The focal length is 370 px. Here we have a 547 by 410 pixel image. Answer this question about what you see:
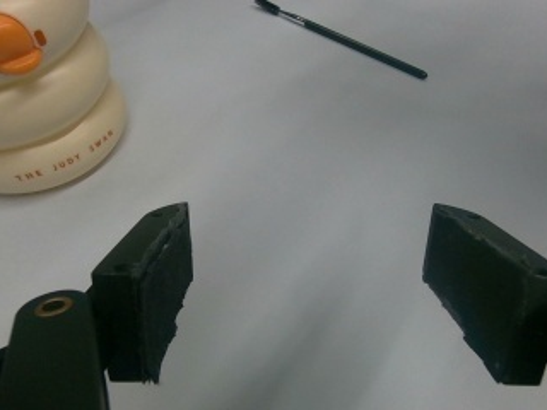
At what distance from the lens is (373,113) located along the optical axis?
261mm

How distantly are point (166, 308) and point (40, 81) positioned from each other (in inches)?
5.50

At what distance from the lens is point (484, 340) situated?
0.078 metres

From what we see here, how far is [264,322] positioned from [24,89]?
148mm

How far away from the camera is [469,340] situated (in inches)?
3.27

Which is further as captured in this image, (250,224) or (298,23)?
(298,23)

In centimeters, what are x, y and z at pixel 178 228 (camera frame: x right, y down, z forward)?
(-2.3, 0.6, 9.2)

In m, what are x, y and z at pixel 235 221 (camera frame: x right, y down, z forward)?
(-0.021, 0.009, 0.203)

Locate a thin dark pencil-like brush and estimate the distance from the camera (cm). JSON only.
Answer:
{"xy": [342, 40], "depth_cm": 31.0}

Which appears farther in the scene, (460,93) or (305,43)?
(305,43)

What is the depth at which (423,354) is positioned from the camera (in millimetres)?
166

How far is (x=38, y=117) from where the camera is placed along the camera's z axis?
0.171 meters

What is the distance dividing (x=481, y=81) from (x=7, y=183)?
12.93 inches

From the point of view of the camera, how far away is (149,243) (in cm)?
7.9

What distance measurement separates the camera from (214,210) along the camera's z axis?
0.676 ft

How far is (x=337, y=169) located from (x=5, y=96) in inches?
6.74

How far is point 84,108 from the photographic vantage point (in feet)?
0.620

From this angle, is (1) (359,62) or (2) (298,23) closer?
(1) (359,62)
